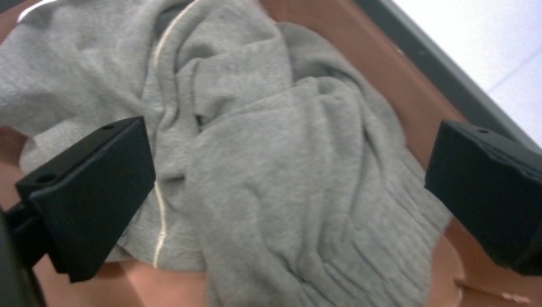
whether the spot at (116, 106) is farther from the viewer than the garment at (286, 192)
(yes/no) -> Yes.
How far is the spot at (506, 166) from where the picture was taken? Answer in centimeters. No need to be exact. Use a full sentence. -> The distance between the lens and the spot at (506, 166) is 6 centimeters.
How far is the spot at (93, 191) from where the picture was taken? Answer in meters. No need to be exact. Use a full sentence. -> The distance between the lens and the spot at (93, 191) is 0.06 meters.
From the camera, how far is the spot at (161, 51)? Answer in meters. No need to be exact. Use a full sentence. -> Relative to the camera, the spot at (161, 51) sits at a depth of 0.15 meters.
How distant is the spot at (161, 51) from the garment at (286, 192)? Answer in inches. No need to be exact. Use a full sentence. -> The distance from the garment at (286, 192) to the spot at (161, 51) is 4 inches.
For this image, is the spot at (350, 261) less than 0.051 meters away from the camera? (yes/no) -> No.
